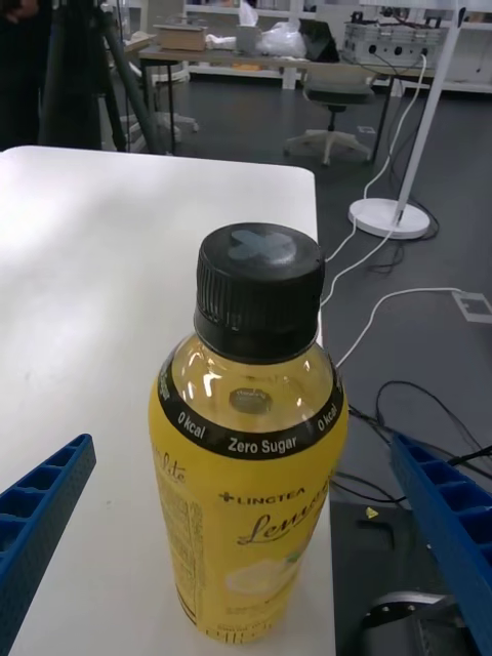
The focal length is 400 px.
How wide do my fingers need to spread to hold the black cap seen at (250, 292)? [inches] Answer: 1.1
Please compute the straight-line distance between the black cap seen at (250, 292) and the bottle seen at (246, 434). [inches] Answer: 1.5
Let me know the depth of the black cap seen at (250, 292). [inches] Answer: 3.4
